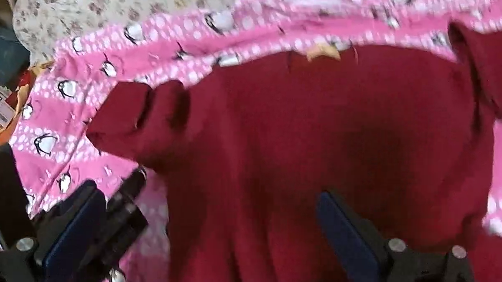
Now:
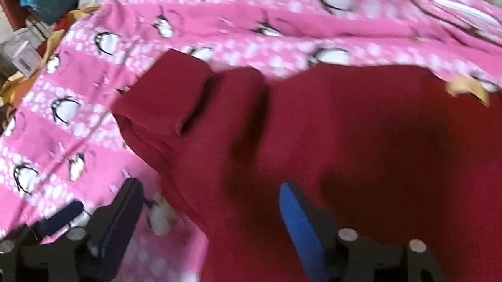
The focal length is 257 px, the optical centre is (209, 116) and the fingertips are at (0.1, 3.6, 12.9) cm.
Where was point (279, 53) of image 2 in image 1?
[192, 69]
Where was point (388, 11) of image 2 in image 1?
[259, 21]
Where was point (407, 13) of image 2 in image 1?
[272, 18]
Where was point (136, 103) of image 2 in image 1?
[103, 117]
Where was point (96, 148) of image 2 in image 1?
[78, 165]
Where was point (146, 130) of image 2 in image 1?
[113, 135]
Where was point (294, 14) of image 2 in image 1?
[198, 40]
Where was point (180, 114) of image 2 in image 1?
[135, 115]
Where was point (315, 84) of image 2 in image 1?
[217, 79]
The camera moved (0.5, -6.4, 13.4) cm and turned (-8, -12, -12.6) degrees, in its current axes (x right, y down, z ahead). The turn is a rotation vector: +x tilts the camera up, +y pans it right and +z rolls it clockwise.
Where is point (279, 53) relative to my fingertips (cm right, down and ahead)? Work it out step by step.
Match in image 1: (192, 69)
Lens distortion: too large to triangulate
Estimated depth ~ 30.0 cm
Right of the camera ~ 8.6 cm
Down from the camera ~ -7.8 cm
From the fingertips = (right, down, depth) - fingertips = (8.6, -7.8, 30.0) - (0.1, 3.6, 12.9) = (8.5, -11.4, 17.1) cm
If I closed now, would that point be between the fingertips? no
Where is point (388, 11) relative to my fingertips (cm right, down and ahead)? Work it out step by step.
Match in image 1: (259, 21)
Lens distortion: too large to triangulate
Estimated depth ~ 20.9 cm
Right of the camera ~ 19.4 cm
Down from the camera ~ -11.3 cm
From the fingertips = (right, down, depth) - fingertips = (19.4, -11.3, 20.9) - (0.1, 3.6, 12.9) = (19.3, -14.9, 8.0) cm
If I closed now, would that point be between the fingertips? no
